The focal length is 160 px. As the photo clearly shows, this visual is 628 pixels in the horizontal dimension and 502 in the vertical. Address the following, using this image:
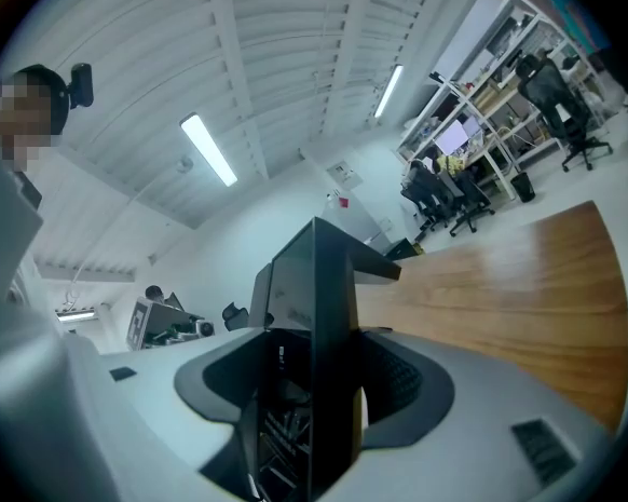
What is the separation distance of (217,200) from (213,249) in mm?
928

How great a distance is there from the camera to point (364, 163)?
292.7 cm

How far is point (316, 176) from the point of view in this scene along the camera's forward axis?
9.617 ft

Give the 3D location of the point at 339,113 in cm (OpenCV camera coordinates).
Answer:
(49.5, -261.8, 252.7)

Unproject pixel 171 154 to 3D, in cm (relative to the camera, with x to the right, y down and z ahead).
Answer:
(-165.2, -111.0, 132.9)

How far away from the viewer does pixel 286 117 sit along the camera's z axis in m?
1.985

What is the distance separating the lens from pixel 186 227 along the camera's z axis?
231.8 centimetres

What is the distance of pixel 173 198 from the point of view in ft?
6.087

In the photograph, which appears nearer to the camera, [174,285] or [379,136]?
[174,285]

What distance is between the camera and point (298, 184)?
2.872 m

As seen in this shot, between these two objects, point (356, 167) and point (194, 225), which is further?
point (356, 167)

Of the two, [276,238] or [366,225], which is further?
[276,238]

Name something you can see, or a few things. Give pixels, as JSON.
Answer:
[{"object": "worktop", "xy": [515, 288]}]

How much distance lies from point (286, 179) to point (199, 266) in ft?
7.327

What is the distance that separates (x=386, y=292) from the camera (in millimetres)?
456

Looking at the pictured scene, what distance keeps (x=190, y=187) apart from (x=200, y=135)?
116.6cm

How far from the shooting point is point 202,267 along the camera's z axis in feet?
8.157

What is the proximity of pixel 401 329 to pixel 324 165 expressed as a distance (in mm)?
3059
